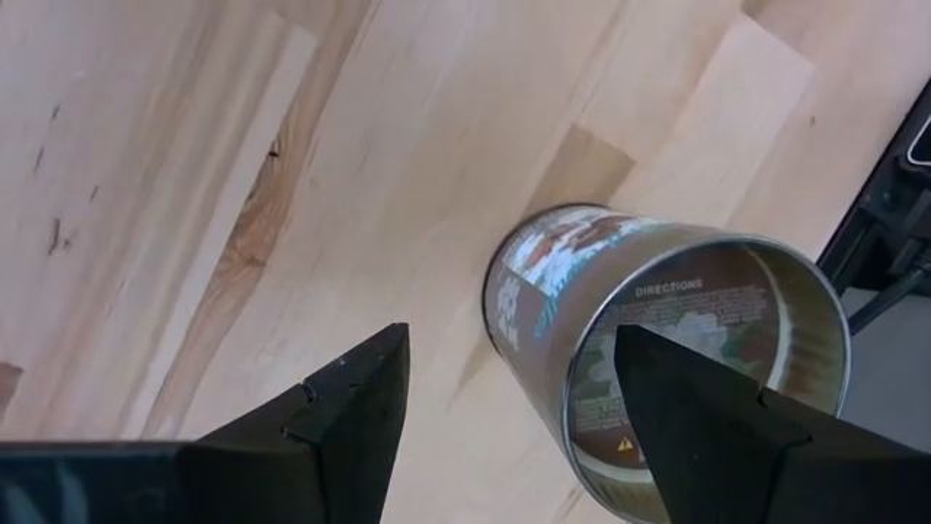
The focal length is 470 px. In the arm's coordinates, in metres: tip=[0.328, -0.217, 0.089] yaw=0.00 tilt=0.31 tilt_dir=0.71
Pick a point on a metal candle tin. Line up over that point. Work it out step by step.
Metal candle tin: at (597, 268)
Where the gripper would land: (446, 286)
Gap right in the picture ~ 0.023 m
Gap up in the picture ~ 0.018 m
Picture right, in the arm's axes = (cos(yaw), sin(yaw)) = (cos(0.00), sin(0.00)) = (1.000, 0.000)
Picture up, in the arm's axes = (-sin(yaw), cos(yaw)) = (0.000, 1.000)
Move = gap right * picture right + gap up * picture up = 0.023 * (1.000, 0.000) + 0.018 * (0.000, 1.000) = (0.023, 0.018) m
Goal = tip + move = (0.328, -0.217) + (0.023, 0.018) = (0.351, -0.199) m
Distance to move = sqrt(0.023**2 + 0.018**2) = 0.029 m
Lined up already (within 0.02 m)? 0.029 >= 0.02, so no
